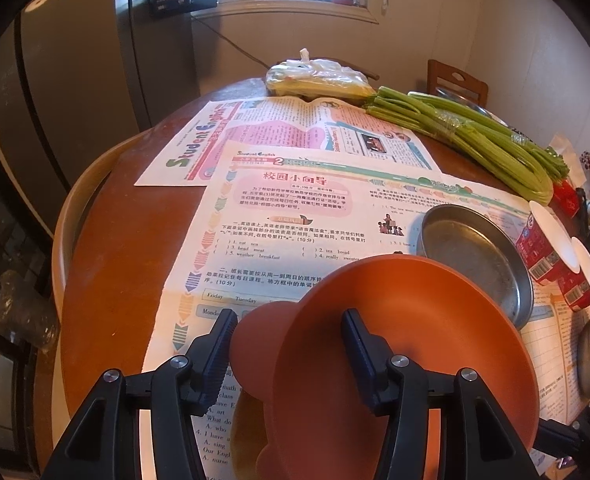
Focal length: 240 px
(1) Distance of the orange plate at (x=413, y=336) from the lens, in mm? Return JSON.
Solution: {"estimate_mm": 116}
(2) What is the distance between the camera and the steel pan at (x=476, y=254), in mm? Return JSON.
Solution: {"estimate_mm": 191}
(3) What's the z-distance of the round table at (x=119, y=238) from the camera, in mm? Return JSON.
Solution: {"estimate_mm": 180}
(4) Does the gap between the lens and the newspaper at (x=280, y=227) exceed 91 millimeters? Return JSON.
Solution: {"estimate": true}
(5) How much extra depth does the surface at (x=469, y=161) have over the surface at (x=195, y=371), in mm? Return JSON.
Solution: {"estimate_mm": 259}
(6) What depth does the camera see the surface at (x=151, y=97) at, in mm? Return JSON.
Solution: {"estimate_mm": 603}
